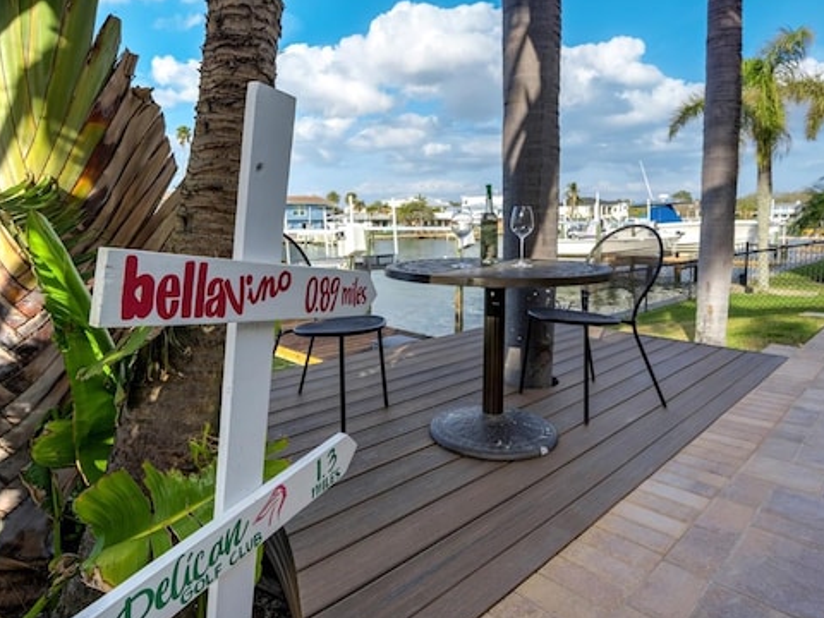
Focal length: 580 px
Prompt: camera to the red sign board located at column 218, row 289 distance pls
Use meters. Just the number.
Response: 1.08

Prompt: Identify whichever of the table base plate located at column 493, row 433 and the banana-like leaf located at column 78, row 356 lies farther from the camera.
Response: table base plate

Prompt: I'd like the distance from the camera to the surface at column 153, row 431. Use meters. Just the number.
Response: 1.48

